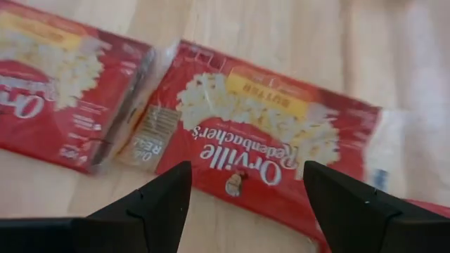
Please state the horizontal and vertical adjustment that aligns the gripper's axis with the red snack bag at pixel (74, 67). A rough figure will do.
Left 12 centimeters; up 4 centimeters.
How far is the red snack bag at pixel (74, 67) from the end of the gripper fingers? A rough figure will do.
14 centimeters.
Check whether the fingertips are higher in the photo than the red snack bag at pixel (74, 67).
No.
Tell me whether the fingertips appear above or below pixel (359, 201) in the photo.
Above.
